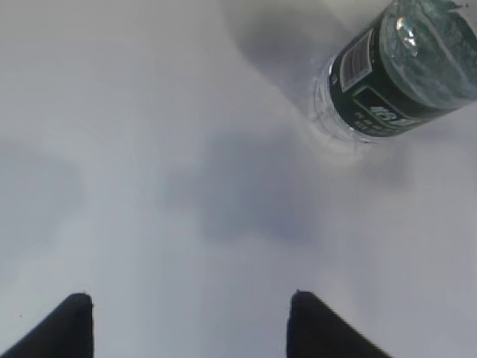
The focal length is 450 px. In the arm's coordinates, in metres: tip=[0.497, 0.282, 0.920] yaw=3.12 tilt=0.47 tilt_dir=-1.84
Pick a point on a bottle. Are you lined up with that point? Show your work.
Bottle: pixel (406, 73)
Going straight down, the gripper lands at: (156, 281)
Gap right in the image ≈ 0.101 m
Gap up in the image ≈ 0.095 m
Image right, in the arm's axes = (cos(yaw), sin(yaw)) = (cos(3.12), sin(3.12)) = (-1.000, 0.022)
Image up, in the arm's axes = (-sin(yaw), cos(yaw)) = (-0.022, -1.000)
Move = gap right × image right + gap up × image up = 0.101 × (-1.000, 0.022) + 0.095 × (-0.022, -1.000) = (-0.103, -0.093) m
New position = tip + move = (0.497, 0.282) + (-0.103, -0.093) = (0.394, 0.189) m
Distance to move = √((-0.103)² + (-0.093)²) = 0.139 m
Lined up (within 0.02 m)? 0.139 ≥ 0.02, so no
